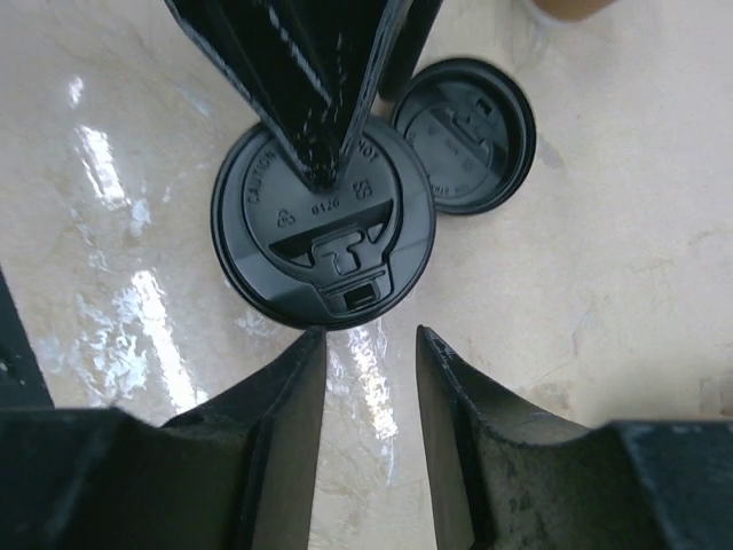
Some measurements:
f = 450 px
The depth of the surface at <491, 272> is 0.296 m.
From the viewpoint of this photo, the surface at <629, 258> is 0.322 m away.
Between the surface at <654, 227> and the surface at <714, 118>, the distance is 0.099 m.
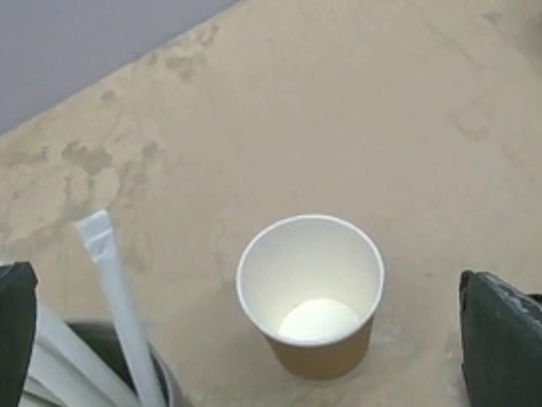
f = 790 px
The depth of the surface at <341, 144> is 0.640 m.
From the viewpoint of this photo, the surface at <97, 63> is 0.709 m away.
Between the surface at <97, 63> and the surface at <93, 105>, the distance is 0.040 m.
